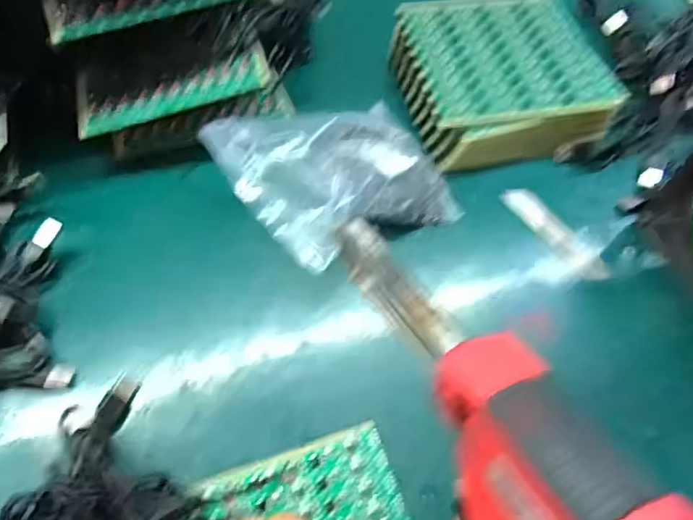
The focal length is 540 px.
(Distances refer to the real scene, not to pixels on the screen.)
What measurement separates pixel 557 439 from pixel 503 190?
329mm

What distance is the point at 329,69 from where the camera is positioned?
0.74 metres

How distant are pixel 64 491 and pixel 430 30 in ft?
1.43

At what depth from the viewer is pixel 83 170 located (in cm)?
42.7

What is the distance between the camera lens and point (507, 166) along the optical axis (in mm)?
457

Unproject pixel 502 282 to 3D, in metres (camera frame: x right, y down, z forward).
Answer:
(0.117, 0.017, 0.407)

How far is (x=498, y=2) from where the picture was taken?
501 mm

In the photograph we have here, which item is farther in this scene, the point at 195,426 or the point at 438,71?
the point at 438,71

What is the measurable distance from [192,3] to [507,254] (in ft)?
0.96

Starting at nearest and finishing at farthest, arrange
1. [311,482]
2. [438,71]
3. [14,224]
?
[311,482] → [14,224] → [438,71]

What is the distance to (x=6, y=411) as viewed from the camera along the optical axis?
33.9 centimetres

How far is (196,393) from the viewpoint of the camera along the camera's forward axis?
0.35 m

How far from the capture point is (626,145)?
473mm

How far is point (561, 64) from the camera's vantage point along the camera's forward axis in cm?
46.6

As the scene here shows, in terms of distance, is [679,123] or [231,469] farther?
[679,123]

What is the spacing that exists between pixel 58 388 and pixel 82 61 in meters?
0.25

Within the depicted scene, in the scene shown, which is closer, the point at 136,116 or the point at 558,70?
the point at 136,116

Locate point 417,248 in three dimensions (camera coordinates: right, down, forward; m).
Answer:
(0.055, -0.009, 0.418)

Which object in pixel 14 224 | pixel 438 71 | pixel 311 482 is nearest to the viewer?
pixel 311 482

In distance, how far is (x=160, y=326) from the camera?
0.38 metres

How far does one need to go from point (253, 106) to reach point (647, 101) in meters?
0.36

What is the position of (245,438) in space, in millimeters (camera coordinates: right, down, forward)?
(-63, 113, 342)

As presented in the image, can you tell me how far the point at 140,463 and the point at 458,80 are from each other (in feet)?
1.21
